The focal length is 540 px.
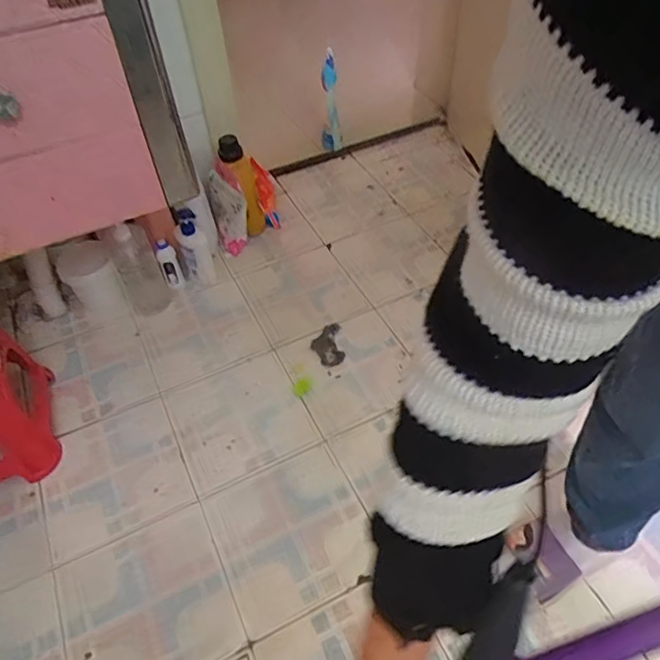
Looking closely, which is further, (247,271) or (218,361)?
(247,271)

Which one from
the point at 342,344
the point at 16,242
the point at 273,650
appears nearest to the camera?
the point at 273,650

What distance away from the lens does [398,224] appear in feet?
4.513

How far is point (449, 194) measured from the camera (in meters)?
1.425

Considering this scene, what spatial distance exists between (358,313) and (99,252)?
582mm

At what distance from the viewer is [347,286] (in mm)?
1244

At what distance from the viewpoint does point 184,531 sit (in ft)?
2.915

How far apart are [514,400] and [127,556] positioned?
0.821 meters

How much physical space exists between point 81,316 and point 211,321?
31.4 cm

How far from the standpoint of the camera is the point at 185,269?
1.250 meters

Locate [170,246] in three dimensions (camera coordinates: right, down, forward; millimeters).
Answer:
(-355, -185, 1200)

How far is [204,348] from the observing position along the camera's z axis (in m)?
1.163

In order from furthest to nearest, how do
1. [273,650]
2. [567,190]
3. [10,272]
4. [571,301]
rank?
1. [10,272]
2. [273,650]
3. [571,301]
4. [567,190]

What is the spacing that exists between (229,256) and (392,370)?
52.3cm

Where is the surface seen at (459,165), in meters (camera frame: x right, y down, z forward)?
(0.372, -0.470, 1.539)

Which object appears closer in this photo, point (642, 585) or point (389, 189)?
point (642, 585)

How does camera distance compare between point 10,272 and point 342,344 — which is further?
point 10,272

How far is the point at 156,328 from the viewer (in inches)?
47.13

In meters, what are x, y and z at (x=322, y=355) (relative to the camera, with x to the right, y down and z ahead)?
(-0.015, 0.053, 1.111)

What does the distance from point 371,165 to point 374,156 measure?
1.66 inches

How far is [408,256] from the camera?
1281 millimetres

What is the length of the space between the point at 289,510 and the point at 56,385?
585mm

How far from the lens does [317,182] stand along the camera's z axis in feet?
4.748
